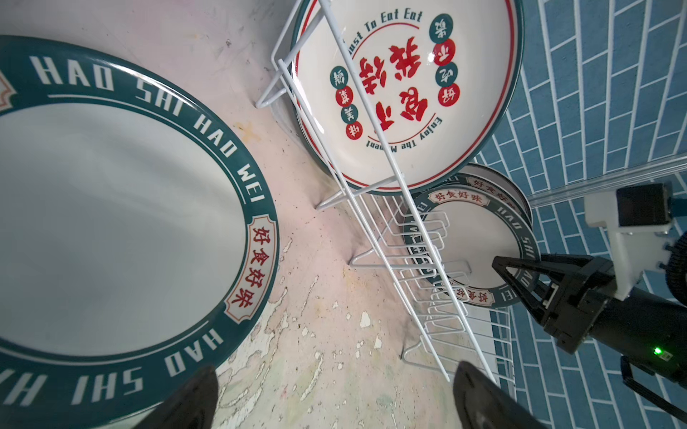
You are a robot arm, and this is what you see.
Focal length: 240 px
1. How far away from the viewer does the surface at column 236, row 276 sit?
Approx. 185 millimeters.
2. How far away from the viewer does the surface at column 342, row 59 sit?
Approx. 232 millimeters.
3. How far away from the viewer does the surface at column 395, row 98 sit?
Approx. 240 millimeters.
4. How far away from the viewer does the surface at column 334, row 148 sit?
Approx. 267 millimeters.
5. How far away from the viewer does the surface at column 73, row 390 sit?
Approx. 110 millimeters.
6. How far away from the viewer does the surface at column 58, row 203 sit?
Approx. 127 millimeters.
